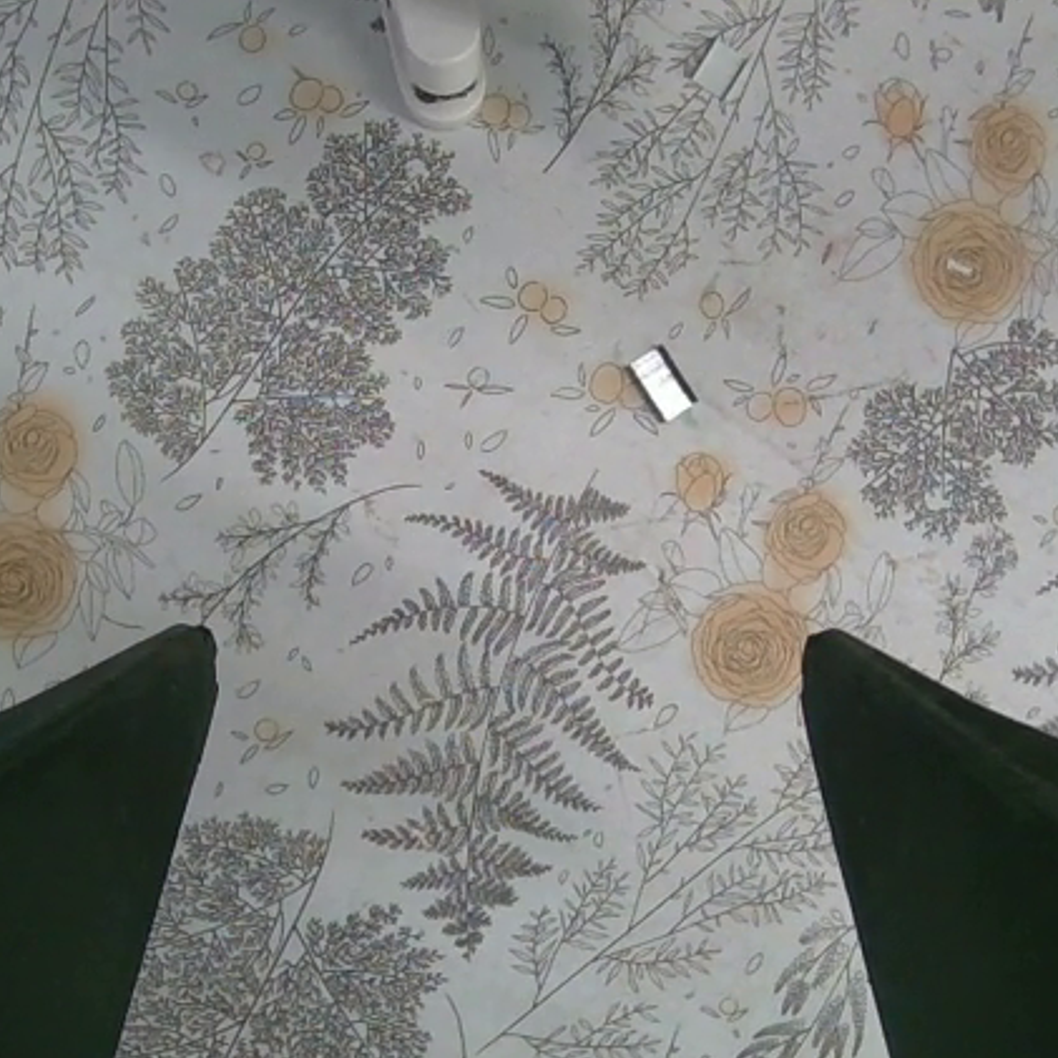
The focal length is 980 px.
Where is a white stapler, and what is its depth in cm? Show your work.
Location: (428, 6)
Edges: (385, 22), (473, 5)
Span in pixels = √((473 - 385)² + (22 - 5)²) = 90 px
Physical span ≈ 2.6 cm
Distance from the camera = focal length × physical span / span in pixels = 980 × 2.6 / 90 = 28.3 cm
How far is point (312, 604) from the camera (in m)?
0.31
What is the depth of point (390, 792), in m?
0.32
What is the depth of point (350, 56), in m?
0.31
